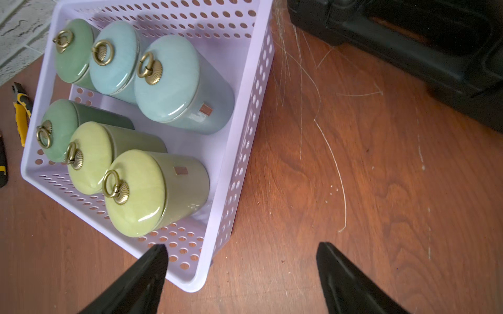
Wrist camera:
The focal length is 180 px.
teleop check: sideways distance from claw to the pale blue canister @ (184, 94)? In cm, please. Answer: Close to 5.4cm left.
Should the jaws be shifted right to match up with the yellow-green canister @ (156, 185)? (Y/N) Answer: N
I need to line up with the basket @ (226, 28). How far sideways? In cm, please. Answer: Just about 2.2cm left.
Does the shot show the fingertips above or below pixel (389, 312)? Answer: The fingertips appear above pixel (389, 312) in the shot.
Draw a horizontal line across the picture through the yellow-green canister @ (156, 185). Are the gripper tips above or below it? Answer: In the picture, the gripper tips are below the yellow-green canister @ (156, 185).
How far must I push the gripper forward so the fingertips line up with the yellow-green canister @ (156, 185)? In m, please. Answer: Approx. 0.071m.
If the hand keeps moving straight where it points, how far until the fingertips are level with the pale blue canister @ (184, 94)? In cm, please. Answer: 10.0cm from the fingertips.
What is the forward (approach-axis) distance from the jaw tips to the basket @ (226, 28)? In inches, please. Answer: Estimated 7.3in.
